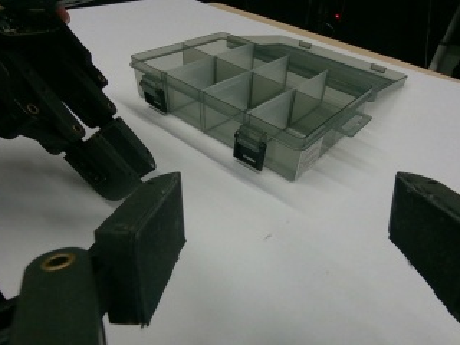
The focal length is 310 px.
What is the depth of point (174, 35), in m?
0.47
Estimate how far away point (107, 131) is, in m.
0.19
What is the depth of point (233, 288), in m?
0.17
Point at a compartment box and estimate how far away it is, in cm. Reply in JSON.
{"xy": [270, 111], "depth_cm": 25.8}
